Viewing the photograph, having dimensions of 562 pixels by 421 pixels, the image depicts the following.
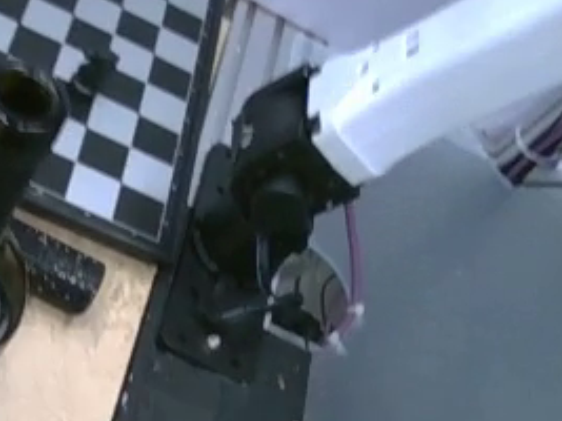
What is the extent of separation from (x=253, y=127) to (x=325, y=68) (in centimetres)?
5.4

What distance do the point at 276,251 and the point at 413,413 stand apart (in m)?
0.167

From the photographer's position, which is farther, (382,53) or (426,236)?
(426,236)

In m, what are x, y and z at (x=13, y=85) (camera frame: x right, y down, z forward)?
(-0.080, -0.038, 0.267)

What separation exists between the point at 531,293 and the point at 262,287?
299 mm

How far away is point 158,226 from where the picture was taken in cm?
63.4

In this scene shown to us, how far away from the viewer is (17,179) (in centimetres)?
27.1

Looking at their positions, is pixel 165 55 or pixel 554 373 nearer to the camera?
pixel 165 55

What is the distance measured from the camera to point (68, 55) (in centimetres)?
67.9

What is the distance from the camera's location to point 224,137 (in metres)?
0.741

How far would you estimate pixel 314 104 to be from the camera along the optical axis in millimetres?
559

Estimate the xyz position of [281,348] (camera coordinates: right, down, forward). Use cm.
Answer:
(-0.2, 9.7, 64.6)

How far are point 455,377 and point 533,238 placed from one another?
20.7 centimetres

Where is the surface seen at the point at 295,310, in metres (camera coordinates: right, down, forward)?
(0.008, 0.071, 0.658)

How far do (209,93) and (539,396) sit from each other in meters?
0.353

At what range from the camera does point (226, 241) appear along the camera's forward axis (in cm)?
62.6

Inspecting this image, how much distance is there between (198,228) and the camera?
64.1 centimetres

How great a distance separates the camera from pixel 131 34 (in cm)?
73.2

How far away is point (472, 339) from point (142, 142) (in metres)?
0.306

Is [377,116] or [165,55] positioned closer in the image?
[377,116]

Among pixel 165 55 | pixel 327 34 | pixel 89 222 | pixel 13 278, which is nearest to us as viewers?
pixel 13 278

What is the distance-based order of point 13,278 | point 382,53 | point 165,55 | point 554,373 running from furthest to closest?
point 554,373 > point 165,55 > point 382,53 > point 13,278

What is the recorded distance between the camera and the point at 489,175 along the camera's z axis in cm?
90.3
